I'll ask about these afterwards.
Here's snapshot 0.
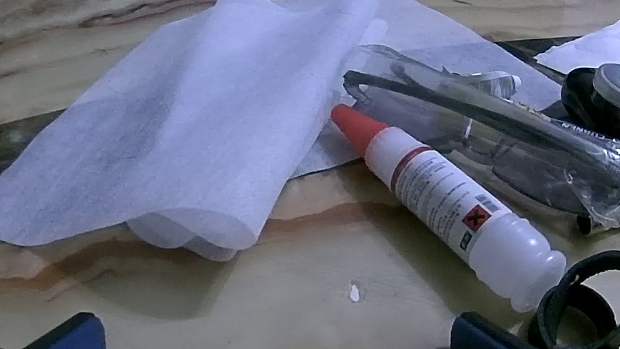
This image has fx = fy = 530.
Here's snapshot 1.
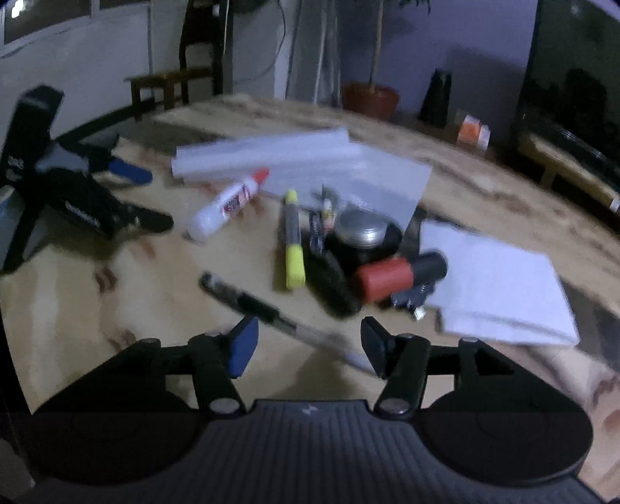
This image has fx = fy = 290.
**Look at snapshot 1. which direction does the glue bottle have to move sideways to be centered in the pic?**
right

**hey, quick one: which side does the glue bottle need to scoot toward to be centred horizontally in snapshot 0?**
left

